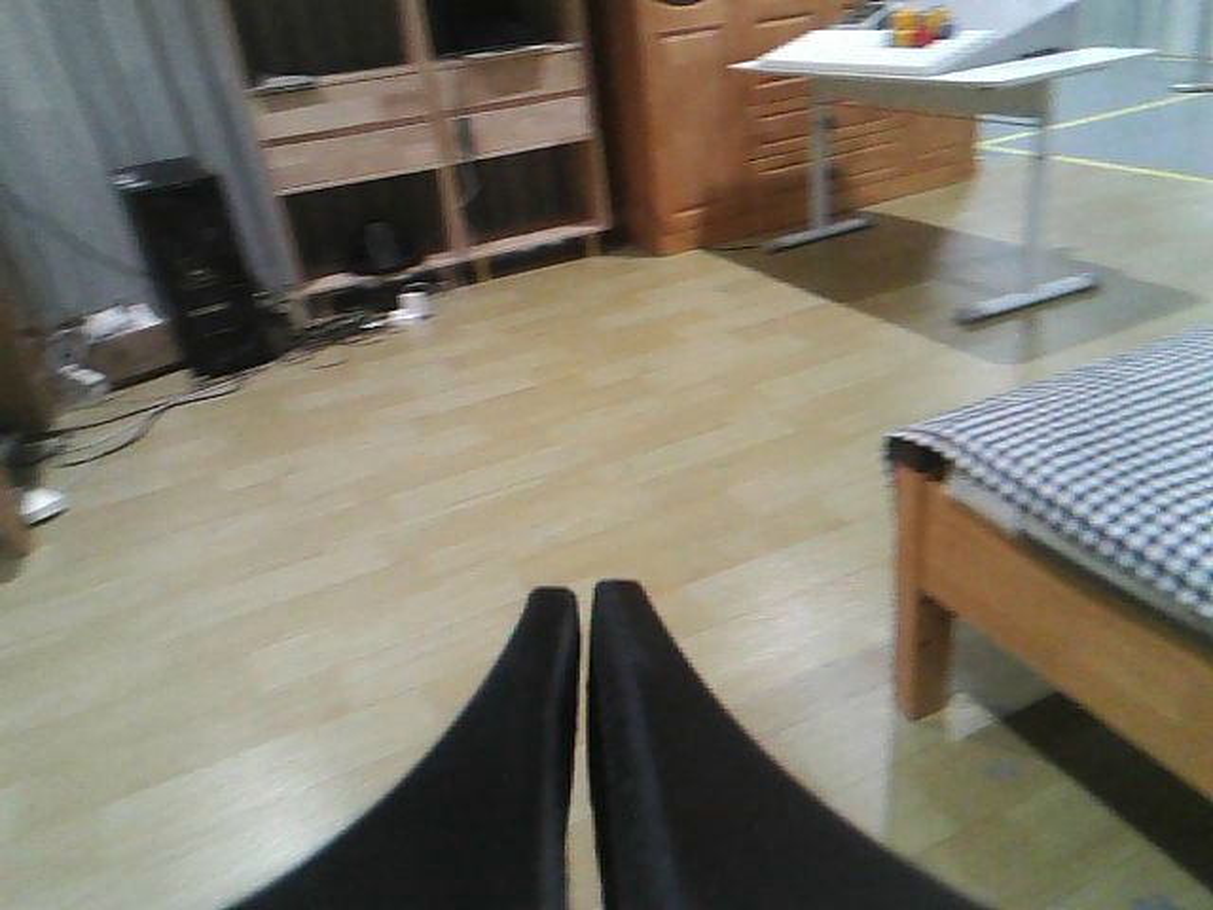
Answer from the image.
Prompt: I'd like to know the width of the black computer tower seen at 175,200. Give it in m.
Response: Best guess: 0.256 m.

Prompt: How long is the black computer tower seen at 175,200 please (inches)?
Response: Somewhere around 26.8 in.

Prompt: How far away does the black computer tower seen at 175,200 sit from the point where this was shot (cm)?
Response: Its depth is about 269.5 cm.

